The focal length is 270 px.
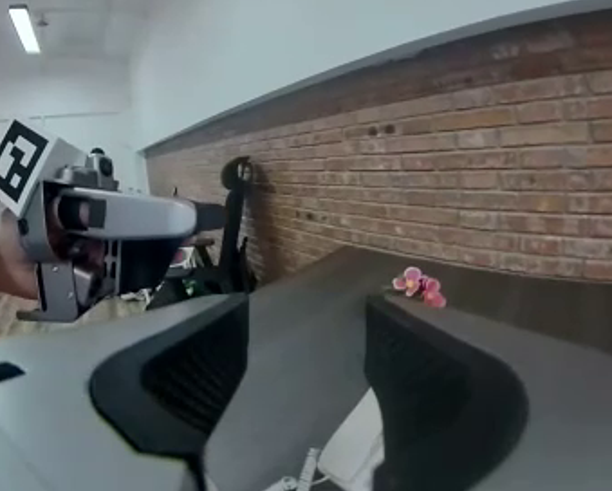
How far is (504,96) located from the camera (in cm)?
53.8

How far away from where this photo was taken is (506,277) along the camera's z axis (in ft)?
2.243

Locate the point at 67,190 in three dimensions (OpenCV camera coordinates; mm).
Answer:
(-165, -27, 151)

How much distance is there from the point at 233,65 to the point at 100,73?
3711 mm

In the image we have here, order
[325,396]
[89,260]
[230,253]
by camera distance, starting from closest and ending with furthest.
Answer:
[89,260]
[325,396]
[230,253]

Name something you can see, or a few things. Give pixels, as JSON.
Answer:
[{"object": "telephone", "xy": [354, 441]}]

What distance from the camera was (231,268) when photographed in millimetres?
1412

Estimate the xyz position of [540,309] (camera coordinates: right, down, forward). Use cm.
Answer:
(52.4, 18.0, 52.7)

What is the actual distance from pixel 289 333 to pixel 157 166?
137.83 inches

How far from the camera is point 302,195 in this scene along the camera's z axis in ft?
4.119

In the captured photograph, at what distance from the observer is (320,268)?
3.150ft

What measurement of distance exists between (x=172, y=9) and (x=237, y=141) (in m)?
1.464

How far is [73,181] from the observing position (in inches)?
6.26

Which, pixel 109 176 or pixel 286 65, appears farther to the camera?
pixel 286 65

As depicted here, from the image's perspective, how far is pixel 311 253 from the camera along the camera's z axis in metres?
1.333

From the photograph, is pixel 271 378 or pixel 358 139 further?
pixel 358 139

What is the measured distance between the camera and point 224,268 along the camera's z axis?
138.7cm

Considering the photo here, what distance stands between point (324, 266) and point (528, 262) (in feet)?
2.076
